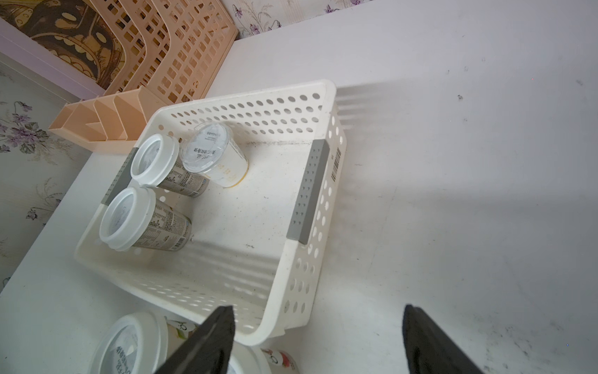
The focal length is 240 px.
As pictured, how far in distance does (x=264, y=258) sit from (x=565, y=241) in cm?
26.0

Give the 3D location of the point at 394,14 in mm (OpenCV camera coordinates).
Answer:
(147, -246, 350)

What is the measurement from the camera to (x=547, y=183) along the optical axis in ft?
0.584

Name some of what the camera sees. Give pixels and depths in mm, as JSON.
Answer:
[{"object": "white perforated basket", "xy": [248, 100], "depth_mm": 289}]

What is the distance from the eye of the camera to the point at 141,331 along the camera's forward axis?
0.663 ft

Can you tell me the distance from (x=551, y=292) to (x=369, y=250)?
0.128 meters

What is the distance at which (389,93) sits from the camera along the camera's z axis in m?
0.289

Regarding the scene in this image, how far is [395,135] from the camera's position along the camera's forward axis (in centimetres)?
26.0

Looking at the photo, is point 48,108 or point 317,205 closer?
point 317,205

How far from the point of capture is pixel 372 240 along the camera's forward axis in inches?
8.80

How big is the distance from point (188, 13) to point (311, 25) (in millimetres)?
238

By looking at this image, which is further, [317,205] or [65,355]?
[65,355]

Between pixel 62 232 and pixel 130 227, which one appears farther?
pixel 62 232

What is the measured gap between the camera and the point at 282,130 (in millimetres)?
315

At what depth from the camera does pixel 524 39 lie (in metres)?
0.238

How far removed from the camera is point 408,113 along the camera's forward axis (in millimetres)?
264

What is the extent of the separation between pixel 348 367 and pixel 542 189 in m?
0.207

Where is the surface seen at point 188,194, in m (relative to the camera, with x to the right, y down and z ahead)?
(-0.161, 0.010, 0.358)
